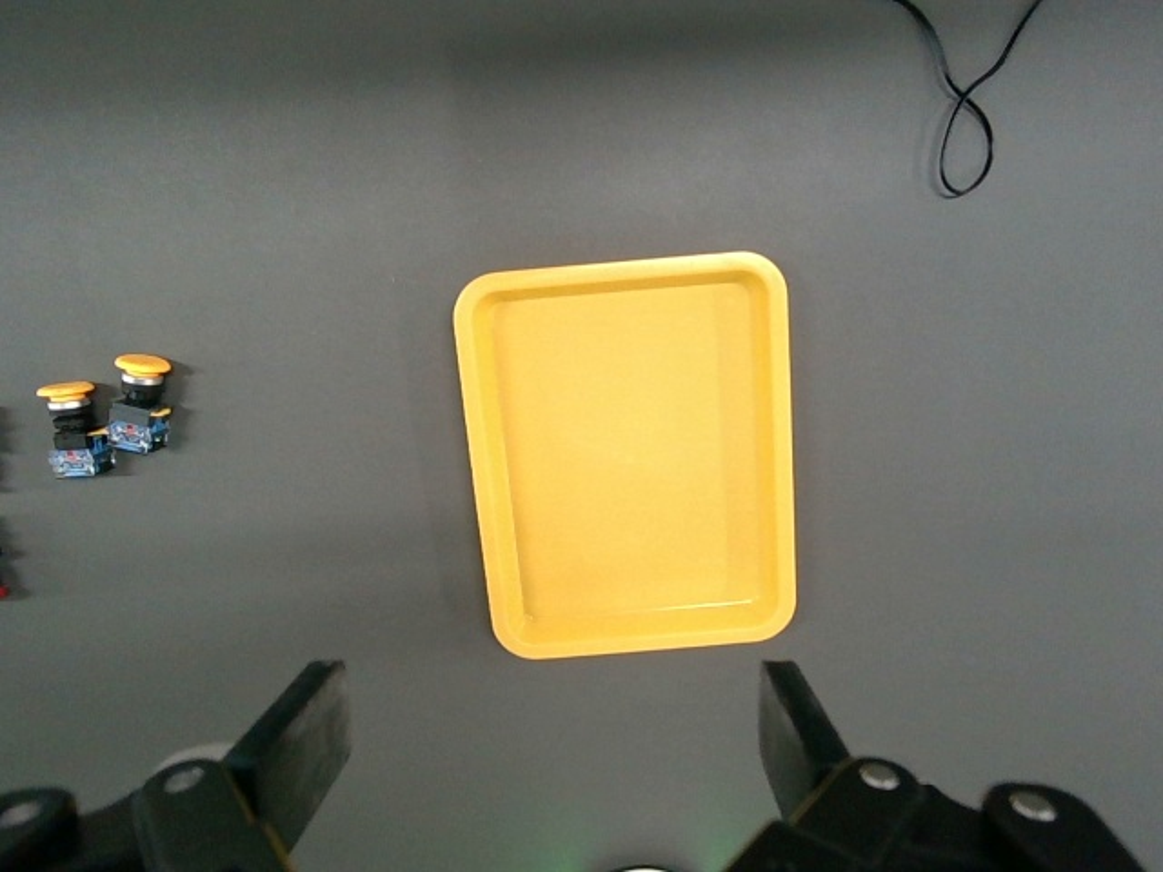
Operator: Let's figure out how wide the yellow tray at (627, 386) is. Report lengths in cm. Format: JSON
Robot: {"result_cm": 26.4}
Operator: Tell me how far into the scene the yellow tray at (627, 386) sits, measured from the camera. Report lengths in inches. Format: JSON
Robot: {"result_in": 23.5}
